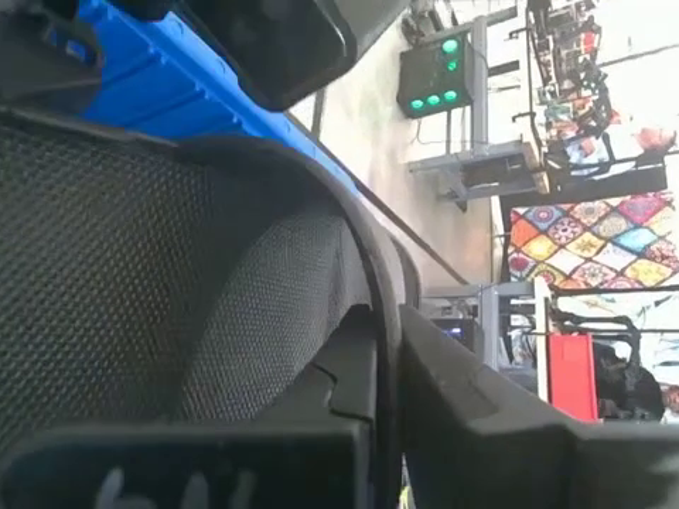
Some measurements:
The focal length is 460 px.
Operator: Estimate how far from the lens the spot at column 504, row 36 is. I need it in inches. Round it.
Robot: 126 inches.
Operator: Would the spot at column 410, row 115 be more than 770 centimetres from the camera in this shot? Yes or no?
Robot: No.
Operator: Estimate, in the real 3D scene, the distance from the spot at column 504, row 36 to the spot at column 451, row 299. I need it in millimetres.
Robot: 1877 millimetres.
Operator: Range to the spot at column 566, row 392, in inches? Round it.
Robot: 95 inches.
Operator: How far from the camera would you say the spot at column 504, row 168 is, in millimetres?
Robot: 3371 millimetres.
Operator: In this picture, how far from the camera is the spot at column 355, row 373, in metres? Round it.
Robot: 0.07 metres.
